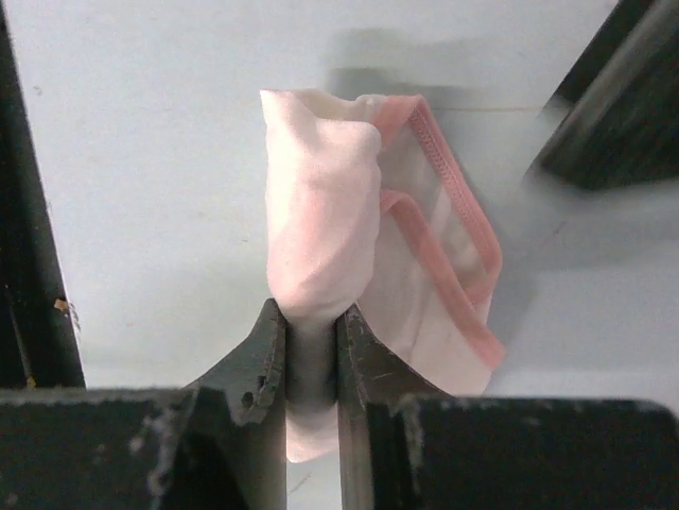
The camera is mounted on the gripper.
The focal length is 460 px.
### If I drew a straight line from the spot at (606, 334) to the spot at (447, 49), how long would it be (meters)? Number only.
0.120

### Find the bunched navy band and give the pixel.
no bunched navy band in this image

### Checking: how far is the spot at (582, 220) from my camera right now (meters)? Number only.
0.162

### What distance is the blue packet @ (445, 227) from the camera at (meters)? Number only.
not visible

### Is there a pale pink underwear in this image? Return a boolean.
true

